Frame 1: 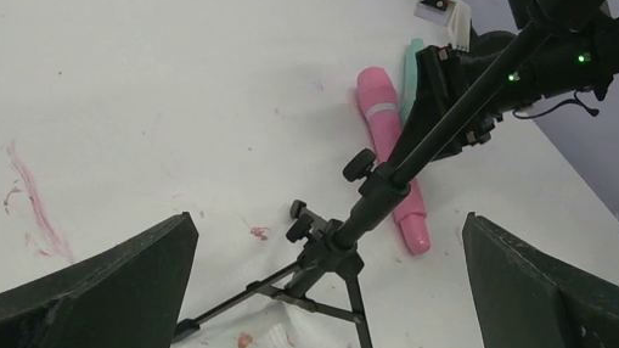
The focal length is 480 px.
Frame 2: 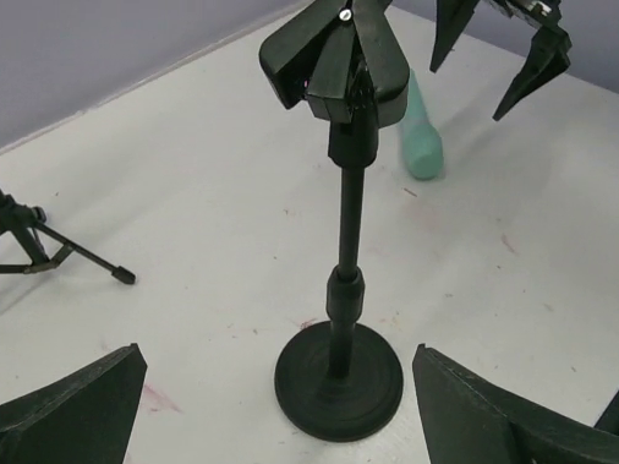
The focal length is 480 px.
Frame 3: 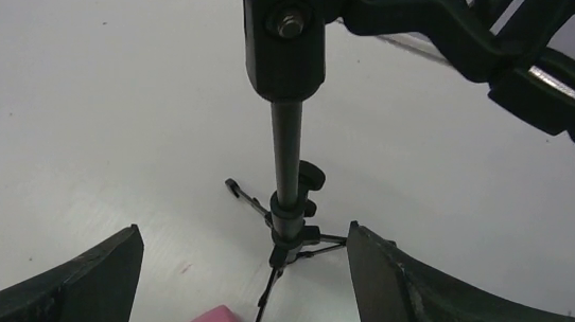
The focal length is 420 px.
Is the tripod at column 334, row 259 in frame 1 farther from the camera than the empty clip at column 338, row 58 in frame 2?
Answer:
yes
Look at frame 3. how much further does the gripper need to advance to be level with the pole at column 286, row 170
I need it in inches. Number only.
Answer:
1.3
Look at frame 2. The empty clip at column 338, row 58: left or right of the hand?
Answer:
right
